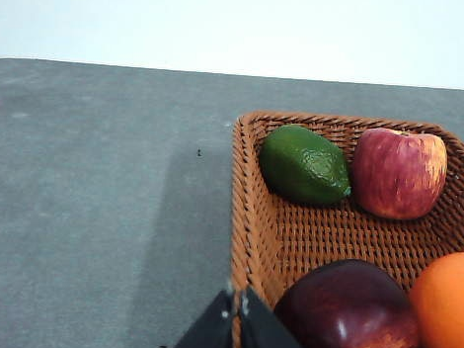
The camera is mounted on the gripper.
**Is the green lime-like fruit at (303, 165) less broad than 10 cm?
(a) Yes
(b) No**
a

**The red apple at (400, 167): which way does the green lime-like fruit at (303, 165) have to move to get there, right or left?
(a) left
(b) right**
b

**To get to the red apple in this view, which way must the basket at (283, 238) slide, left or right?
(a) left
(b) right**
b

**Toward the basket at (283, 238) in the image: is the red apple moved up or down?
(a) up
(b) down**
b

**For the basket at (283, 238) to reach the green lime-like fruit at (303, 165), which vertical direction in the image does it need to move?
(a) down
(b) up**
b

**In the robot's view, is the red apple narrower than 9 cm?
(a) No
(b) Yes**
b

